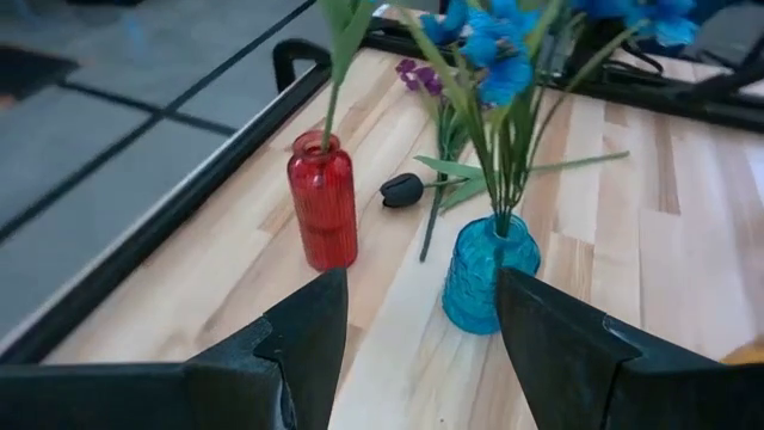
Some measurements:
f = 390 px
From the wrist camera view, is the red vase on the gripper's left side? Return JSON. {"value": true}
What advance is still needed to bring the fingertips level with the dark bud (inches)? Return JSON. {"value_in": 11.7}
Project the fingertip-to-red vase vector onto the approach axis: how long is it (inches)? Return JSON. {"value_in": 7.5}
